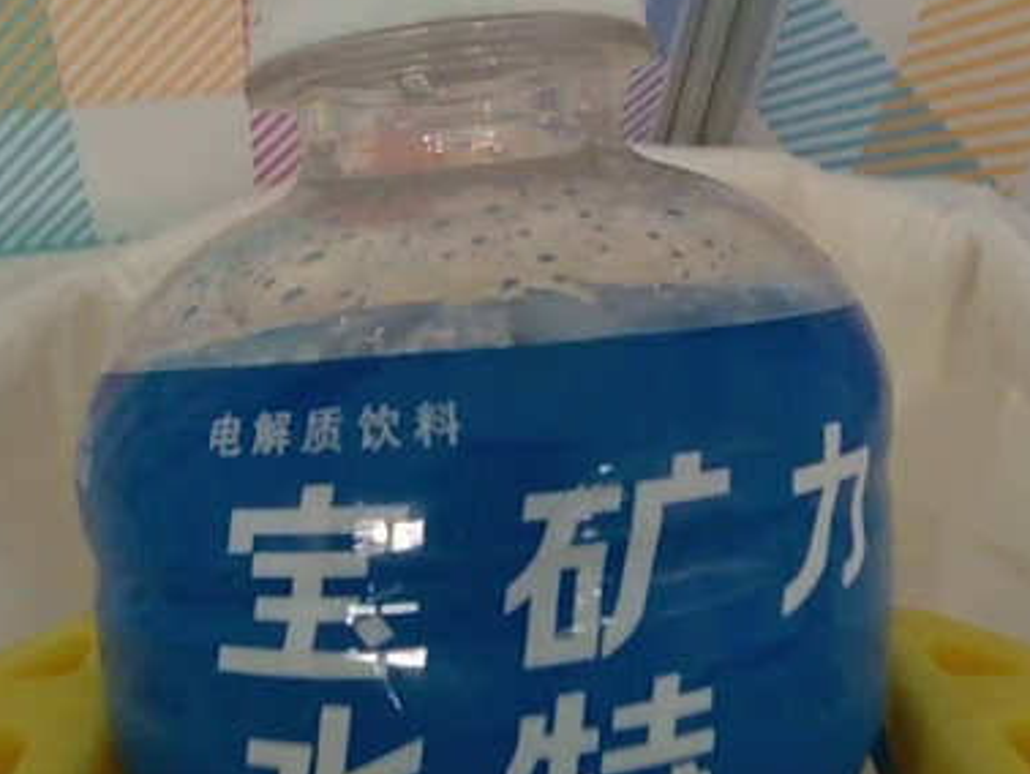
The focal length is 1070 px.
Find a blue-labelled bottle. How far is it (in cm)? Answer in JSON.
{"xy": [489, 505], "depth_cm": 5.9}
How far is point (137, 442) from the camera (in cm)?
6.7
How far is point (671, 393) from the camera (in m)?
0.063
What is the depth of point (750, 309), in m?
0.068
